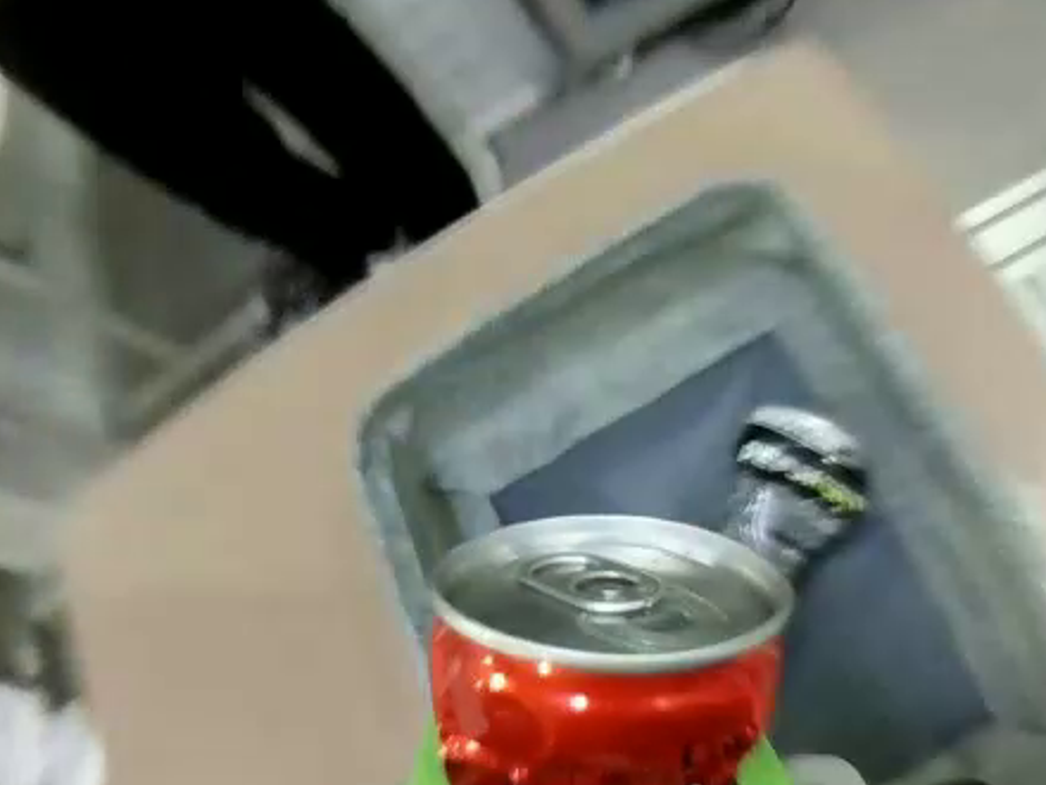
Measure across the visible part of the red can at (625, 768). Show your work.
Real size ≈ 4.1 cm
Edges: (448, 768), (735, 768)
Size in the image = 735 − 448 = 287 px
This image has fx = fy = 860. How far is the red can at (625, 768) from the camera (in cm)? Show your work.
Depth = focal length × real size ÷ size in the image = 860 × 4.1 ÷ 287 = 12.3 cm
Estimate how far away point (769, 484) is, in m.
0.332
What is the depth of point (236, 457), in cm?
49.1
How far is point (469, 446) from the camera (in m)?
0.410
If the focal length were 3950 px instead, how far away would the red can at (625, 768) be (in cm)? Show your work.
Depth = focal length × real size ÷ size in the image = 3950 × 4.1 ÷ 287 = 56.4 cm
